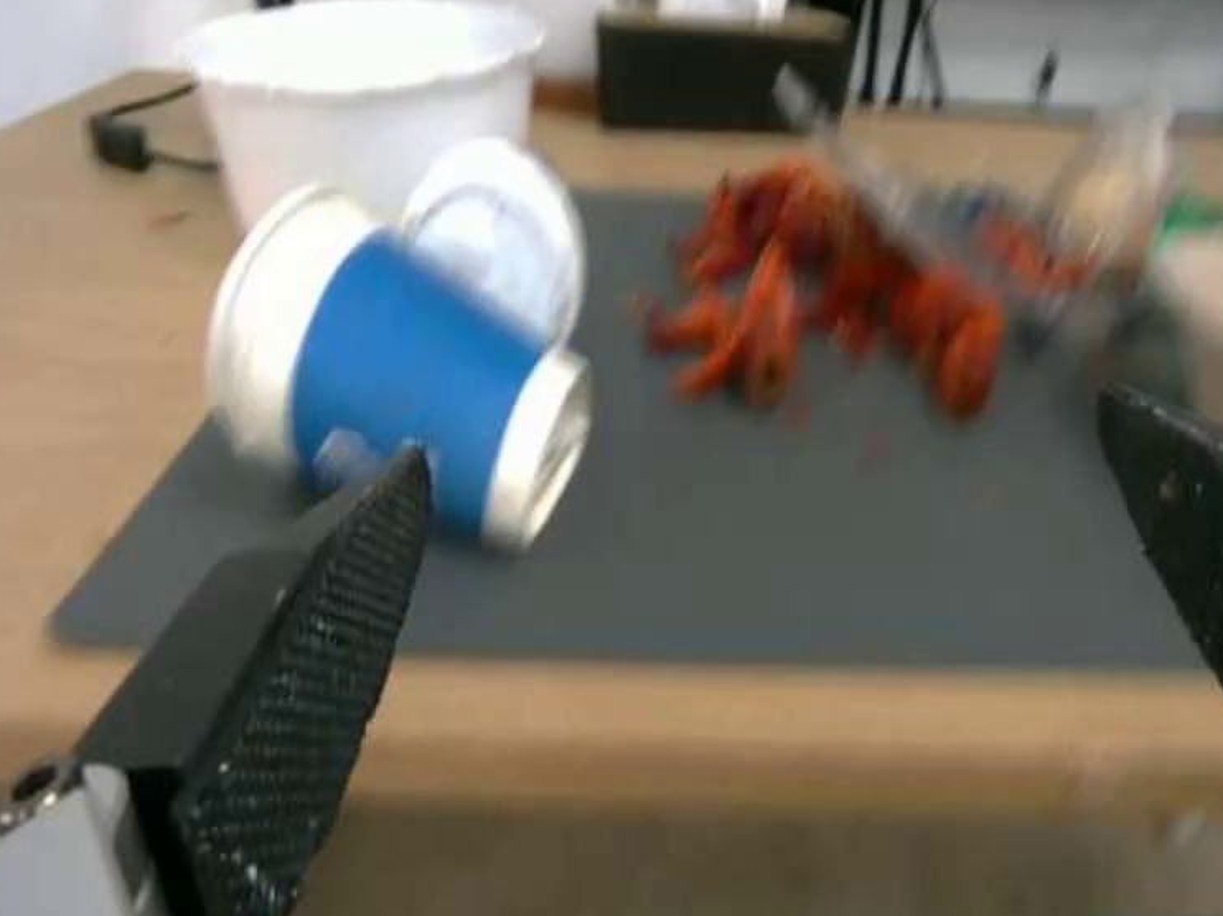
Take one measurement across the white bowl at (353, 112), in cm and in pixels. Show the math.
True span ≈ 18.1 cm
Edge pixels: (210, 117), (530, 106)
Span in the image = √((530 − 210)² + (117 − 106)²) = 320 px
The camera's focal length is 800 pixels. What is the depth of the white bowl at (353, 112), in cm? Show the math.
Depth = focal length × true span ÷ span in the image = 800 × 18.1 ÷ 320 = 45.3 cm
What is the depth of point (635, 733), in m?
0.252
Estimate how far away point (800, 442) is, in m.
0.377
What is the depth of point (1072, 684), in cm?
27.5
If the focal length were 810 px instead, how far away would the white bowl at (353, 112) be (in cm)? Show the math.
Depth = focal length × true span ÷ span in the image = 810 × 18.1 ÷ 320 = 45.8 cm
